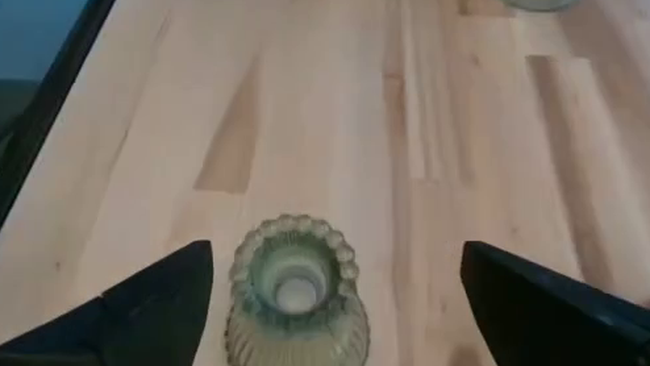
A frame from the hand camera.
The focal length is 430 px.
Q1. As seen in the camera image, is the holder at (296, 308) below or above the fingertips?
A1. In the camera image, the holder at (296, 308) is below the fingertips.

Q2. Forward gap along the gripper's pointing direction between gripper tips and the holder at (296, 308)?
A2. Close to 1.0 centimeters.

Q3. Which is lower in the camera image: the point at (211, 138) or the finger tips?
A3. In the camera image, the finger tips appear lower than the point at (211, 138).

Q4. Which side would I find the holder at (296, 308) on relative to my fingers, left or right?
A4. Hmm, left.

